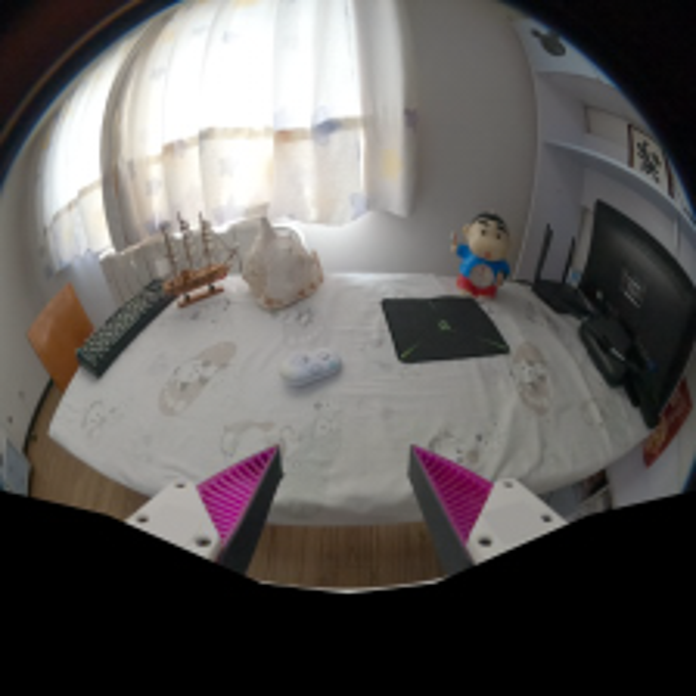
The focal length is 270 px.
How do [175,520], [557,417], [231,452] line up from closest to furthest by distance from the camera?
[175,520]
[231,452]
[557,417]

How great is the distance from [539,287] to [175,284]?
101.9 cm

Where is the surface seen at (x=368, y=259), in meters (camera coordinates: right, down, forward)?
(0.071, -0.314, 0.943)

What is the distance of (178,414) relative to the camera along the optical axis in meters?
0.369

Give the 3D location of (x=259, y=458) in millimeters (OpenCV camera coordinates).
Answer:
(-47, 59, 130)

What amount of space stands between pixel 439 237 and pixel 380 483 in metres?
0.833

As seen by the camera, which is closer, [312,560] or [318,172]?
[318,172]

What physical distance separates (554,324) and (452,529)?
28.98 inches

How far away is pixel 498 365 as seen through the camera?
471mm

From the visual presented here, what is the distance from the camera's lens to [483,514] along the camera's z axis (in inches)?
3.04

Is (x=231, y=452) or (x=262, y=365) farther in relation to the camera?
(x=262, y=365)

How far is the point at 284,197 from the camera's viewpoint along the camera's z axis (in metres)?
0.718

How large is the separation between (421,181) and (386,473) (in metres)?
0.833

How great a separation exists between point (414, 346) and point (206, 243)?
52.7 centimetres

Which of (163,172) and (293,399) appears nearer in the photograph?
(293,399)

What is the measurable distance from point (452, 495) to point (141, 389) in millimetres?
526

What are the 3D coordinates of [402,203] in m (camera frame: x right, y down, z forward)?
(0.163, -0.433, 0.731)

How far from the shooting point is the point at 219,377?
438 millimetres

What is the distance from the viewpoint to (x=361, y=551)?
2.747 feet

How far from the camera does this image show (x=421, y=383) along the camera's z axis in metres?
0.441

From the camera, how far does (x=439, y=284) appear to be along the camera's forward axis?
2.277ft

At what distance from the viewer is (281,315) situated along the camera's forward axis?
577 millimetres

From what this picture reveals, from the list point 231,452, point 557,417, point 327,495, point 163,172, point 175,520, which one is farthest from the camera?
point 163,172
